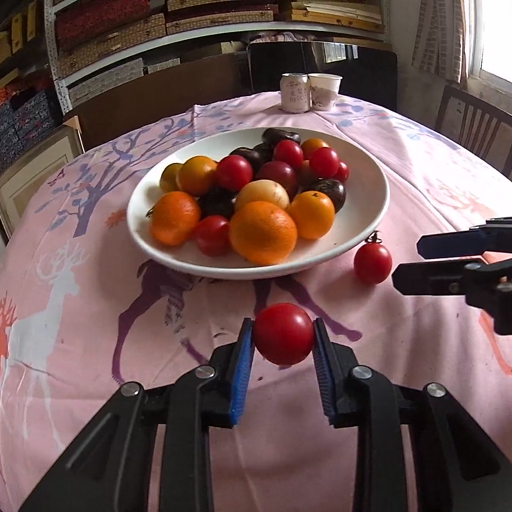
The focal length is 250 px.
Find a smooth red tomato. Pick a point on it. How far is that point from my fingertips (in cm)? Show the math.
Where the fingertips would meet: at (281, 329), depth ≈ 13.1 cm
Smooth red tomato: at (283, 339), depth ≈ 10.4 cm
Forward = object depth - fingertip depth = 10.4 - 13.1 = -2.7 cm
Right of the fingertips ≈ 0.1 cm
Down from the fingertips ≈ -0.3 cm
Straight-line distance = √(forward² + right² + down²) = √((-2.7)² + 0.1² + (-0.3)²) = 2.7 cm
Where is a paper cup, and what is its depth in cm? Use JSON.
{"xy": [325, 91], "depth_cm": 43.4}
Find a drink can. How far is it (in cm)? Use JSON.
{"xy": [295, 91], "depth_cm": 42.8}
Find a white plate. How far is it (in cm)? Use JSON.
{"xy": [366, 226], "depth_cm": 17.8}
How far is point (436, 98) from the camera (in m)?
1.03
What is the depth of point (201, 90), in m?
0.92
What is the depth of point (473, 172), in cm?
29.5
